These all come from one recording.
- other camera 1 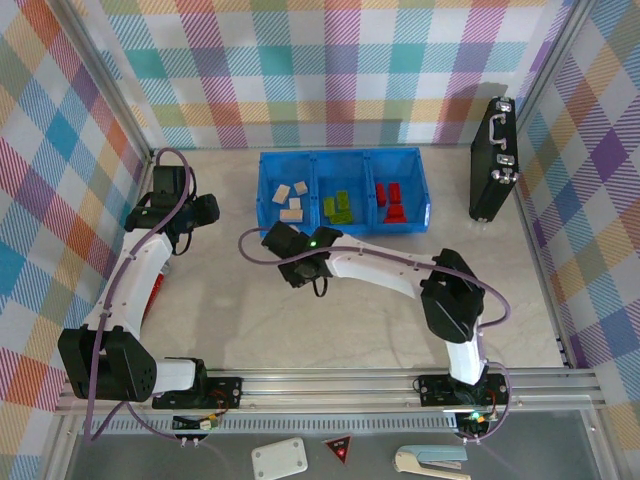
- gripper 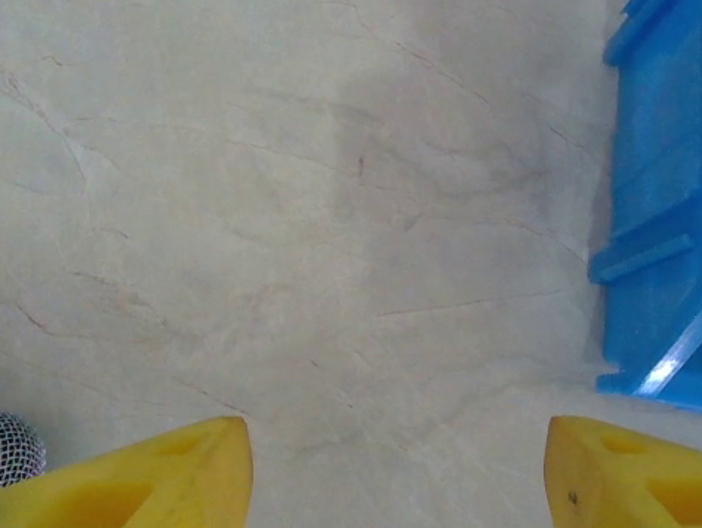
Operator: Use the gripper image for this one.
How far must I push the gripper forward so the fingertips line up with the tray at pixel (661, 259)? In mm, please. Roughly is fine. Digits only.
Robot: 146
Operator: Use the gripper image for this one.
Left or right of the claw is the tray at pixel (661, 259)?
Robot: right
